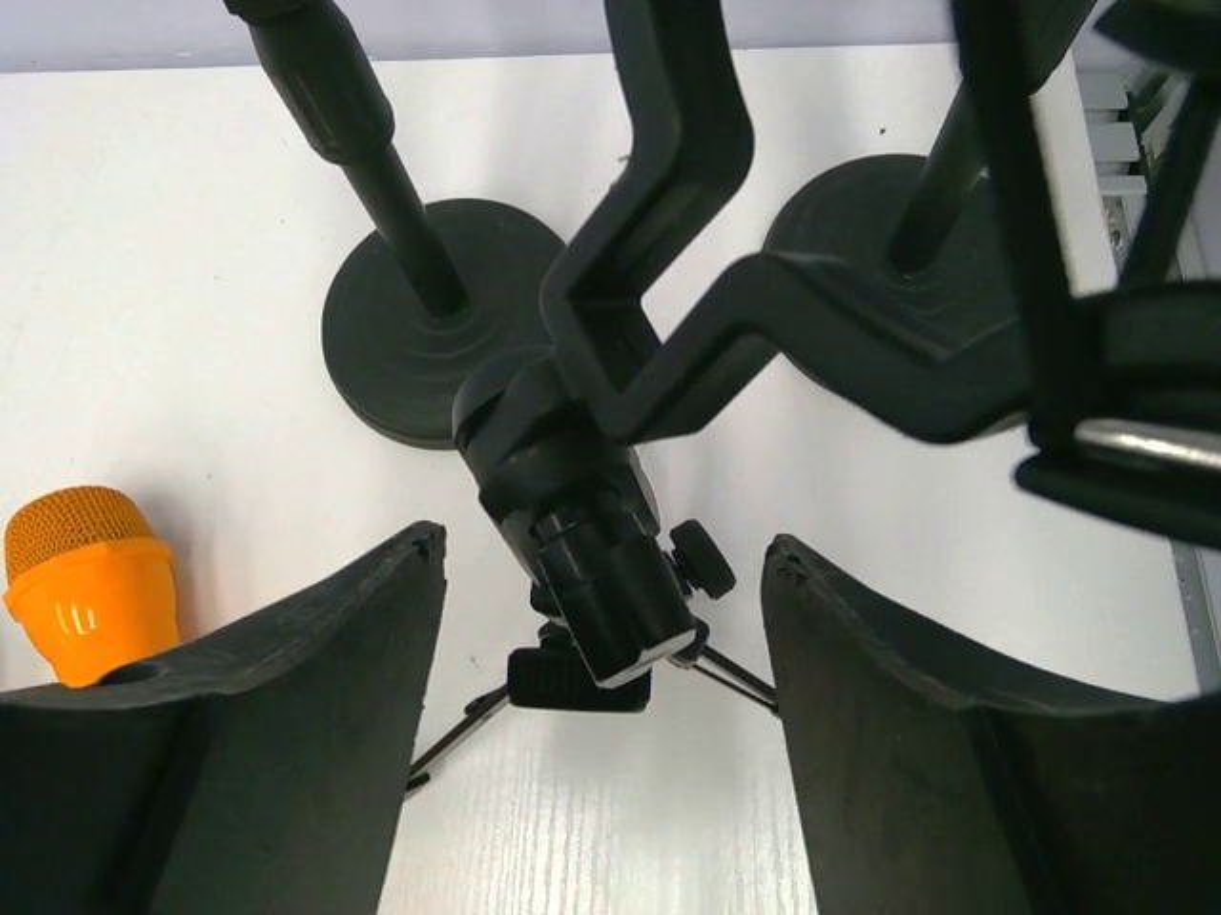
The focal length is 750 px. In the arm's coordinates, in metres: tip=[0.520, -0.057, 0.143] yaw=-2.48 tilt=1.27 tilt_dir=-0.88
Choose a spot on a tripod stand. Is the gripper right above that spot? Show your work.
Tripod stand: pixel (592, 572)
Spot straight below the gripper: (599, 546)
Offset right in the picture ≈ 0.007 m
Offset up in the picture ≈ -0.023 m
Picture right, in the arm's axes = (cos(yaw), sin(yaw)) = (cos(-2.48), sin(-2.48)) = (-0.789, -0.614)
Picture up, in the arm's axes = (-sin(yaw), cos(yaw)) = (0.614, -0.789)
Move = offset right × picture right + offset up × picture up = 0.007 × (-0.789, -0.614) + (-0.023) × (0.614, -0.789) = (-0.020, 0.014) m
Target = tip + move = (0.520, -0.057) + (-0.020, 0.014) = (0.500, -0.043) m
Distance to move = √((-0.020)² + 0.014²) = 0.024 m
Lined up (within 0.02 m)? 0.024 ≥ 0.02, so no
